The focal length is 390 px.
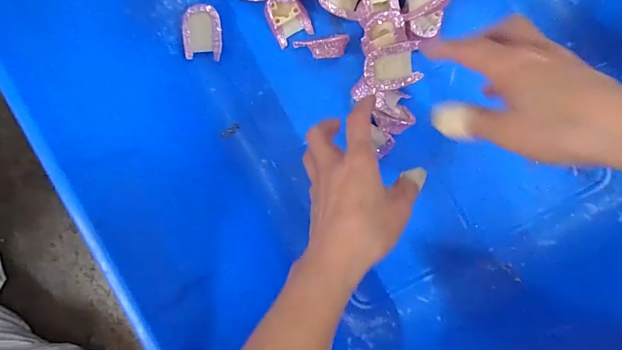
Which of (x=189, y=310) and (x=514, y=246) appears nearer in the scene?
(x=189, y=310)

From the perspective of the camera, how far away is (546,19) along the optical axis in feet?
1.25

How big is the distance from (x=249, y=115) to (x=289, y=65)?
69 mm

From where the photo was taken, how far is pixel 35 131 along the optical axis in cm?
26.4

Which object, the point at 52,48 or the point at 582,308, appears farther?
the point at 582,308

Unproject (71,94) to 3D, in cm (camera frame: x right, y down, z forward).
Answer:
(-19.3, -6.5, 31.0)

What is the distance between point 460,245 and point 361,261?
209 mm

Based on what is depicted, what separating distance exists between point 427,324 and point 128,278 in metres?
0.29

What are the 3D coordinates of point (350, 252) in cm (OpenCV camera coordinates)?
(2.5, 4.8, 24.1)

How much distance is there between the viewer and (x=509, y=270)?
39.4cm

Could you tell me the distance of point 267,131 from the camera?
0.41m

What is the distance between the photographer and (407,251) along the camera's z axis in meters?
0.42

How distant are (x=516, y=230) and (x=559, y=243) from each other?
39 millimetres

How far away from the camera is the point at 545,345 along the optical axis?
365mm

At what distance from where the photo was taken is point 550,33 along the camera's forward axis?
0.38m

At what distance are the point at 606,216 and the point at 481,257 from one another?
117 mm

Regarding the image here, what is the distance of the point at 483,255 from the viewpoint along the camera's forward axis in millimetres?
403

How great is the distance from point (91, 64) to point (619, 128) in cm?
38.3

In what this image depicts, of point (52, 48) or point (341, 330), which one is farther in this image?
point (341, 330)

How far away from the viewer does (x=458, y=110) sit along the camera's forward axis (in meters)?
0.26

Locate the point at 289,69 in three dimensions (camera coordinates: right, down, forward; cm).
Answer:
(-2.3, -11.4, 41.4)
